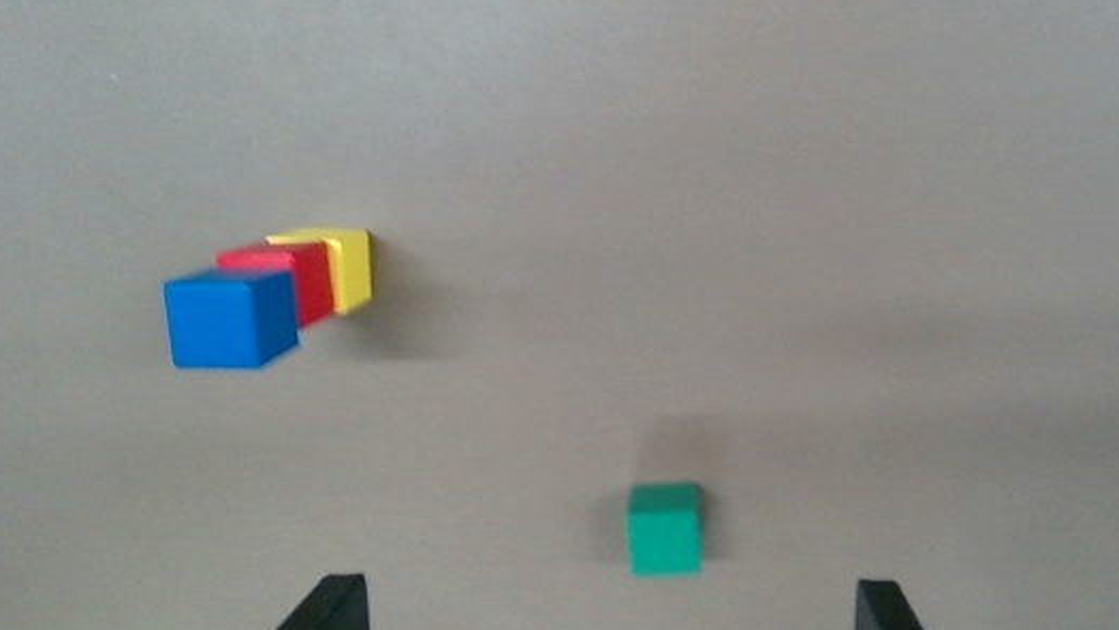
Would a 20 mm slot accommodate the green cube located at (663, 511) widthwise? Answer: no
What's the 3D distance the yellow cube located at (351, 244) to the red block located at (302, 259) (mm)? Answer: The yellow cube located at (351, 244) and the red block located at (302, 259) are 59 mm apart.
Is it the blue block located at (231, 319) or the green cube located at (663, 511) that's farther from the camera? Answer: Of the blue block located at (231, 319) and the green cube located at (663, 511), the camera is farther from the green cube.
